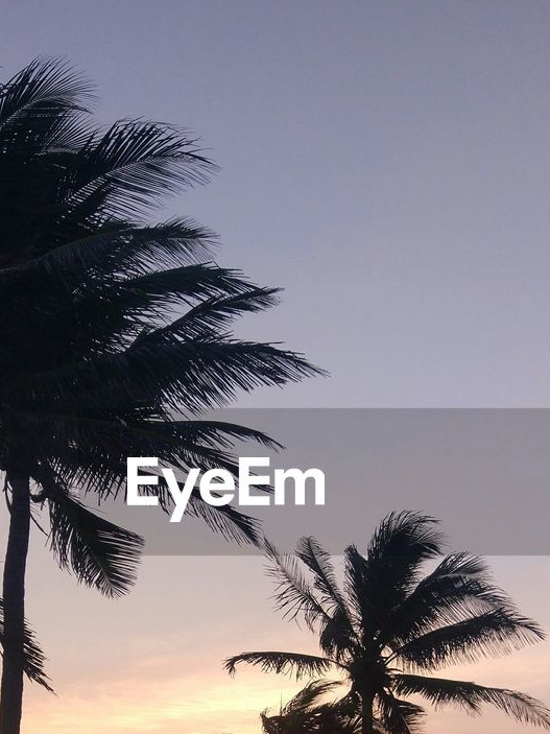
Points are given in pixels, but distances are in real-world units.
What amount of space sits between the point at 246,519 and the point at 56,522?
3.40 m

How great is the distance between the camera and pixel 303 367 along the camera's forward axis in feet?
62.7

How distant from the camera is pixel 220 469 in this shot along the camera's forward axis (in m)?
19.4

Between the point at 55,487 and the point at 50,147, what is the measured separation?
5679mm

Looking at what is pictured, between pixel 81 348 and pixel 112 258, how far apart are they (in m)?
1.69

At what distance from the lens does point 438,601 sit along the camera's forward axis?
3348 cm

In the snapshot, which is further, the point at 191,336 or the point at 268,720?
the point at 268,720

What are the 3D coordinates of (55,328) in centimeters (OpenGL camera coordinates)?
(-335, 59, -1849)

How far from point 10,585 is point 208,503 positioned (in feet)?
11.4

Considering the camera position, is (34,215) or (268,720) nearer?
(34,215)

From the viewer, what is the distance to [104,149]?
18745mm

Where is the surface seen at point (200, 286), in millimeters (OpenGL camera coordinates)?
(-1137, 1220, -18668)

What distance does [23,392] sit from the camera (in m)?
18.2

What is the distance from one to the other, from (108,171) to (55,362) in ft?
9.93

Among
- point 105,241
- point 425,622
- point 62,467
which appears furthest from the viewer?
point 425,622

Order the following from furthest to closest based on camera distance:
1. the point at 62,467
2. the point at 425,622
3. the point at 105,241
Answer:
the point at 425,622 → the point at 62,467 → the point at 105,241

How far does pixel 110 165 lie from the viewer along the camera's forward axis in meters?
18.8

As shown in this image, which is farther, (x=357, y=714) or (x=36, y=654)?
(x=357, y=714)

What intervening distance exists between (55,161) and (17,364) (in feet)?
10.2

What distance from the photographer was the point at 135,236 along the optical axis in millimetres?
17707

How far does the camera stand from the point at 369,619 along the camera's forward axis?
3373 centimetres

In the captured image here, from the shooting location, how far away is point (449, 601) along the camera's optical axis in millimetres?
33494

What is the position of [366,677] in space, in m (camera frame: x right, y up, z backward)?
(2.57, -8.62, -33.21)
